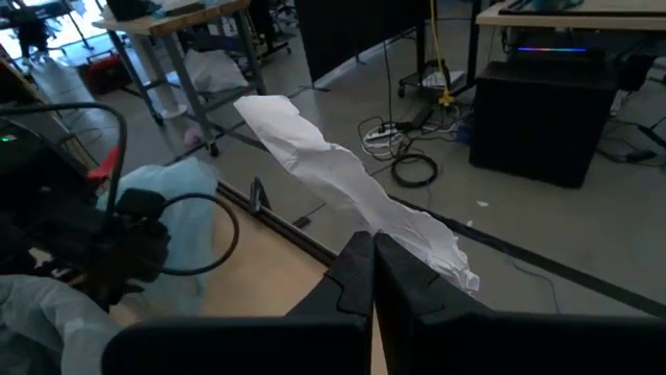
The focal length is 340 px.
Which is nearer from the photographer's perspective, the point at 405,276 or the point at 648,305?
the point at 405,276

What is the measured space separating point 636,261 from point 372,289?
2114 mm

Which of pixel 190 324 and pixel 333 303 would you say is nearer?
pixel 190 324

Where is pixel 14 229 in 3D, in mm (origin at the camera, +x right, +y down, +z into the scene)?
(-295, 38, 299)

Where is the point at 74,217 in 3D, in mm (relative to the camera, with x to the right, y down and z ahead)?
(-263, 29, 329)

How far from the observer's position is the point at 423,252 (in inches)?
4.67

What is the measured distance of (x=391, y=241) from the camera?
0.092 meters

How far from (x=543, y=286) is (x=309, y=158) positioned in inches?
71.61

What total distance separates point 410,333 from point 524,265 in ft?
6.258

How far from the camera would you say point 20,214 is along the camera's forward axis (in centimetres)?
31.7

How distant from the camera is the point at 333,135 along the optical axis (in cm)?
293.0

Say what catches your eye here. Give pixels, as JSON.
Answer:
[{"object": "blue liner", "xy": [172, 224]}]

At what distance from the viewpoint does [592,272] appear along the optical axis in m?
1.568

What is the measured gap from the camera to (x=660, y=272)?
1.511 meters

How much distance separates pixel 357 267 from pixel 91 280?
36.6 centimetres

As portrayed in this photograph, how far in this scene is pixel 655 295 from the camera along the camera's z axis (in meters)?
1.424

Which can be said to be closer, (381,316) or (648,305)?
(381,316)

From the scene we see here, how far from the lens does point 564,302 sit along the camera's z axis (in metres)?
1.480
